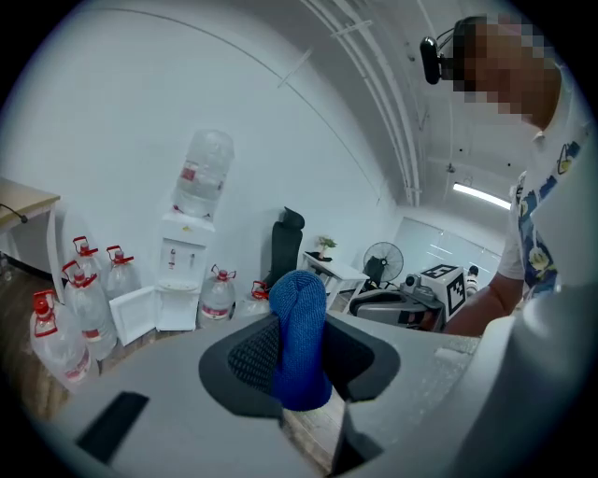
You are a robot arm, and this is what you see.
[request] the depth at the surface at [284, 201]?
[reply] about 4.3 ft
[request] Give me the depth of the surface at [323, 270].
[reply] about 4.9 ft
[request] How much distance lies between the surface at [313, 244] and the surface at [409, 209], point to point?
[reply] about 10.2 ft
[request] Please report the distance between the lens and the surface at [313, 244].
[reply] about 5.8 ft
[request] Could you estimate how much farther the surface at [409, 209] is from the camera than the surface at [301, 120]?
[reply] about 6.5 ft
